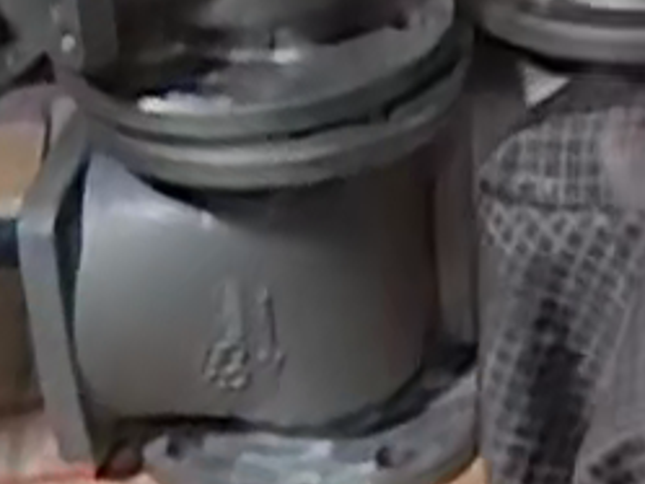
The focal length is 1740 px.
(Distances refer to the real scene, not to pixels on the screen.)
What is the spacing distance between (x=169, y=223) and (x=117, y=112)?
69mm

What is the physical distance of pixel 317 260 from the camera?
75.8 cm

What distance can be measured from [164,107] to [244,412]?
0.581ft

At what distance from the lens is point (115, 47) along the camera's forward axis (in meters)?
0.685

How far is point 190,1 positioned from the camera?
678 millimetres

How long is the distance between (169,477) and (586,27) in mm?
286

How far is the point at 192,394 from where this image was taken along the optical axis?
2.612ft

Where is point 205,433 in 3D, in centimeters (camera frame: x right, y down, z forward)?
(-5.5, 9.0, 81.8)

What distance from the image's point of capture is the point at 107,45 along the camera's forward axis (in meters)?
0.682

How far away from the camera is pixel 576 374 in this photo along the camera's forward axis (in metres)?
0.273

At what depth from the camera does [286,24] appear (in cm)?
70.1

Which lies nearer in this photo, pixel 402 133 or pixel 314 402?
pixel 402 133

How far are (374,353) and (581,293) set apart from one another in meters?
0.554

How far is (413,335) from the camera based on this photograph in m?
0.830

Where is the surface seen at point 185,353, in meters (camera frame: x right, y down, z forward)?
(-0.062, 0.050, 0.778)

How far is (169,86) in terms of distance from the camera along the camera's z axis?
0.695m

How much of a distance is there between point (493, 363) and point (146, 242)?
485 millimetres

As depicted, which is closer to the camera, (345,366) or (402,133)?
(402,133)

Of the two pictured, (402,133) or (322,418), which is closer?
(402,133)

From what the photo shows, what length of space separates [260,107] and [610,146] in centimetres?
43.2

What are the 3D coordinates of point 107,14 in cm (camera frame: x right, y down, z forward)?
(-8.5, -9.0, 67.9)
